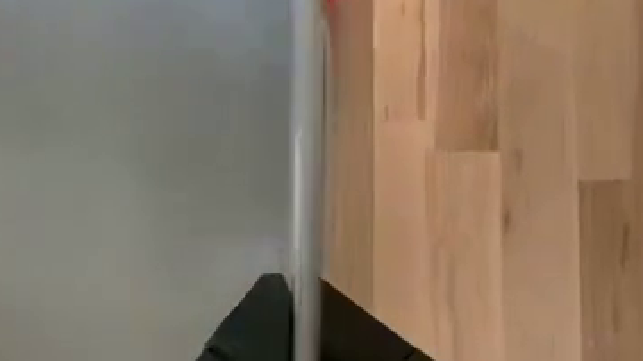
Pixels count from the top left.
How far off is the spot at (468, 131) from whoever took this picture, in cm?
=> 38.4
Depth-wise, which is further back, the spot at (224, 356) or the spot at (617, 283)?
=> spot at (617, 283)
If you stretched a string from the spot at (502, 149) straight to the spot at (568, 86), how long would it be, in cm?
=> 5.4
what depth is the spot at (542, 147) at
Answer in cm.
=> 37.7
Estimate the distance between the camera and the spot at (568, 86). Answer in cm.
=> 37.9
What distance is there between the spot at (622, 208) and the spot at (617, 283), in cm?
=> 4.5
